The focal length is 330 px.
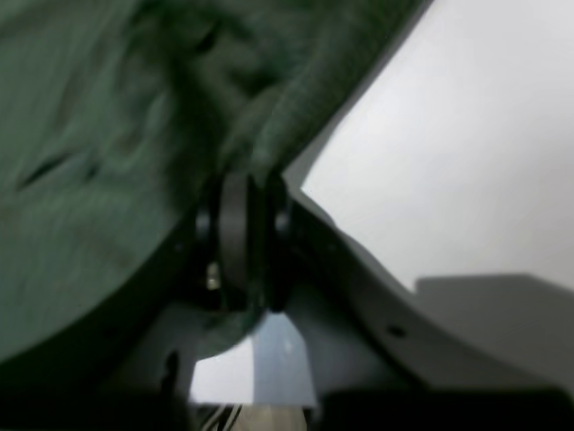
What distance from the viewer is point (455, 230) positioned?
0.308 feet

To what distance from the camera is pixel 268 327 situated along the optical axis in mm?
111

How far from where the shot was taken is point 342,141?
0.101 metres

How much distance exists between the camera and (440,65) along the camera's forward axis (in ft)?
0.303

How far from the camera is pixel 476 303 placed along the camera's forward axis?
93mm

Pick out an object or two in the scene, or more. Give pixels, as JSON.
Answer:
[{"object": "green cloth", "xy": [39, 149]}]

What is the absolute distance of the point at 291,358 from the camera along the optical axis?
4.35 inches

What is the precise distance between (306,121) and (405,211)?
39 mm

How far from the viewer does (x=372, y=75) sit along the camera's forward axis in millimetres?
95

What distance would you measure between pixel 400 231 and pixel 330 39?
59 mm

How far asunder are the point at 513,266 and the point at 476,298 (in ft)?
0.041

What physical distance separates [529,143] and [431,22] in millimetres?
42

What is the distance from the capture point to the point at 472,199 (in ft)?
0.302

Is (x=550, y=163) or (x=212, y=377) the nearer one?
(x=550, y=163)

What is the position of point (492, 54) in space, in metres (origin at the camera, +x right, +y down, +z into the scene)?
(0.054, -0.042, 0.088)

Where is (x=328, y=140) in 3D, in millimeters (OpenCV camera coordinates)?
(12, -23, 101)

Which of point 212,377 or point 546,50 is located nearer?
point 546,50
